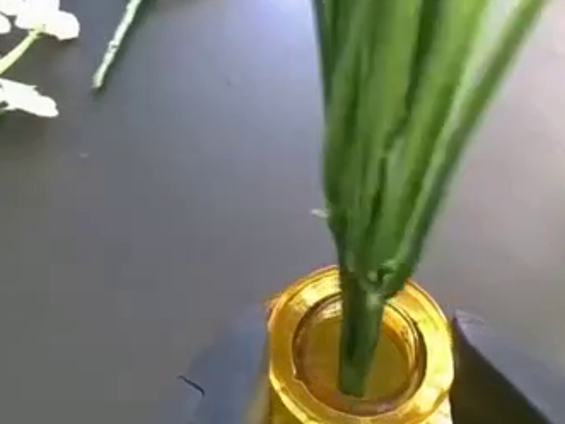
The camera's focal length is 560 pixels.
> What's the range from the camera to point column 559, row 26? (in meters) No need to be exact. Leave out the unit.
0.35
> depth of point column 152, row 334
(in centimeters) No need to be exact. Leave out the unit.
21
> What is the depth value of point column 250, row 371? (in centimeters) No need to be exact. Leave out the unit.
8
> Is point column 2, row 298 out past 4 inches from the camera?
Yep.
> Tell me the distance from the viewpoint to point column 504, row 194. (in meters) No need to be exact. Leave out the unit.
0.26
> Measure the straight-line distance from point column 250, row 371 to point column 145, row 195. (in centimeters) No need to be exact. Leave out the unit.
18
